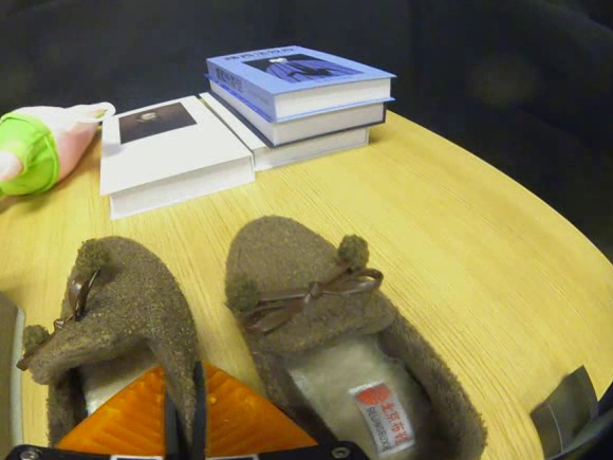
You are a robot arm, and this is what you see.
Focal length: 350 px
Is the point at [364, 427] nearer the camera than the point at [285, 81], or is it the reverse? -> The point at [364, 427]
Depth-wise, which is further back, the point at [405, 312] or the point at [85, 122]? -> The point at [85, 122]
Is the point at [238, 136] less than 50 cm away from where the picture was taken? -> Yep
What's the z-distance of the point at [282, 151] from the camera? Roughly is fine. -> 38 cm
Camera-to-point at [234, 143] range? Roughly is fine. -> 38 cm
